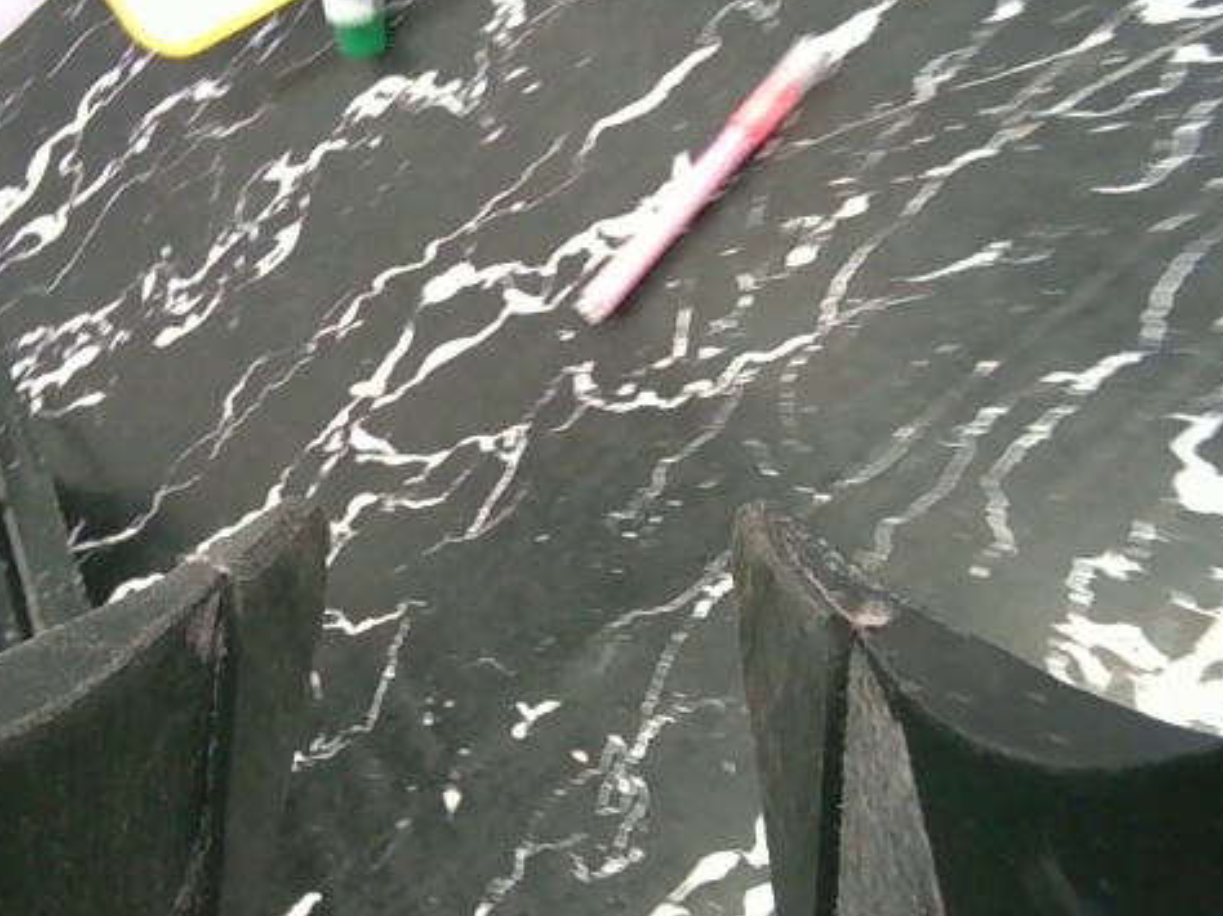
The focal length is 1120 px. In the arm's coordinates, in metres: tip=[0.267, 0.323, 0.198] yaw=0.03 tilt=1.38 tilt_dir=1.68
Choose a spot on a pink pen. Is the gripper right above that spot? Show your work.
Pink pen: at (803, 63)
Where the gripper would land: (828, 748)
Offset right in the picture ≈ 0.022 m (measured parallel to the ground, though from here the point appears left of the landing spot)
Offset up in the picture ≈ 0.216 m
Picture right, in the arm's axes = (cos(yaw), sin(yaw)) = (cos(0.03), sin(0.03)) = (1.000, 0.030)
Picture up, in the arm's axes = (-sin(yaw), cos(yaw)) = (-0.030, 1.000)
Move = offset right × picture right + offset up × picture up = 0.022 × (1.000, 0.030) + 0.216 × (-0.030, 1.000) = (0.016, 0.217) m
Target = tip + move = (0.267, 0.323) + (0.016, 0.217) = (0.283, 0.540) m
Distance to move = √(0.016² + 0.217²) = 0.218 m
Lined up (within 0.02 m)? 0.218 ≥ 0.02, so no
